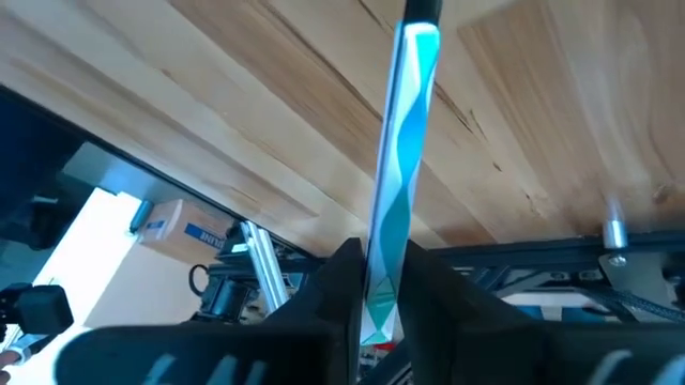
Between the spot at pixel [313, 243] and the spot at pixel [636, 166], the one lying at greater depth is the spot at pixel [313, 243].
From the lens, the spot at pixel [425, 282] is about 7.5 centimeters away.
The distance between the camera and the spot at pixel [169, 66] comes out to 19.1 centimeters.
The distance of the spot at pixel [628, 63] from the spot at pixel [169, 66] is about 21.6 centimeters.
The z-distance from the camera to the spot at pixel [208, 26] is 16.1 centimeters.
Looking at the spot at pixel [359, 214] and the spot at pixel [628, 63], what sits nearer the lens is the spot at pixel [628, 63].
